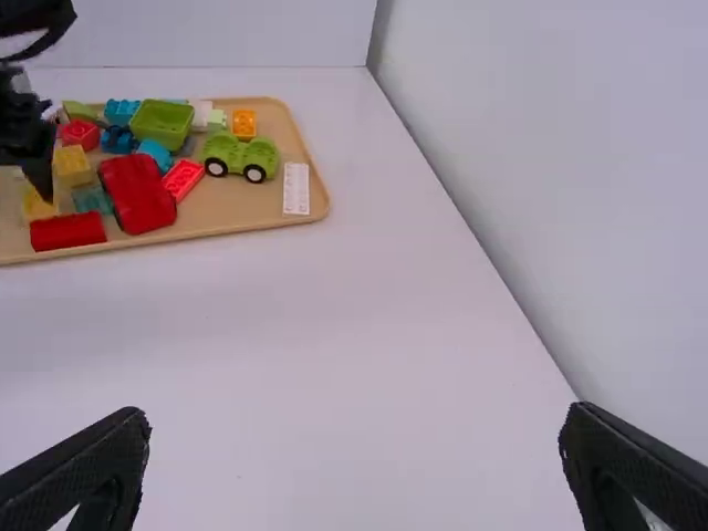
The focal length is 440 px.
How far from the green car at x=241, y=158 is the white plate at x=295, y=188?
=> 7.7 cm
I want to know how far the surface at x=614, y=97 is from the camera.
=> 38.9 cm
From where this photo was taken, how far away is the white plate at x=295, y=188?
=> 54.9 cm
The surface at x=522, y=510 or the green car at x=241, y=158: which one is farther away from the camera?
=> the green car at x=241, y=158
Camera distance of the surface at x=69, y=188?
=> 49.2 cm
